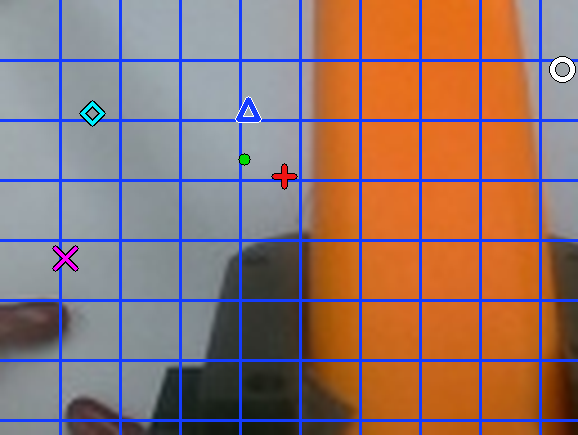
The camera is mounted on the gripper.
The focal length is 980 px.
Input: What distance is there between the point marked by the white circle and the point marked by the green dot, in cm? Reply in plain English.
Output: Straight-line distance, the point marked by the white circle to the point marked by the green dot: 8.3 centimetres.
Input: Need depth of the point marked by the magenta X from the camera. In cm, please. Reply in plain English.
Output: Along the camera's viewing axis, the point marked by the magenta X is 18.9 centimetres out.
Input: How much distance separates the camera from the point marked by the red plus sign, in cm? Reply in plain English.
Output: The depth of the point marked by the red plus sign is 20.6 centimetres.
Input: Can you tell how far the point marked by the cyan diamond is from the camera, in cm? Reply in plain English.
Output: From the viewpoint of this photo, the point marked by the cyan diamond is 21.1 centimetres away.
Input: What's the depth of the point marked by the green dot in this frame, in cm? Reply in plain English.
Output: Seen from the camera, the point marked by the green dot lies at a depth of 20.8 centimetres.
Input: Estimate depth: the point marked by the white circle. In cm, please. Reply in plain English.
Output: The distance from the camera to the point marked by the white circle comes out to 23.4 centimetres.
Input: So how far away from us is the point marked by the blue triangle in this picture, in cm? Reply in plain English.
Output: The distance from the camera to the point marked by the blue triangle is 21.7 centimetres.
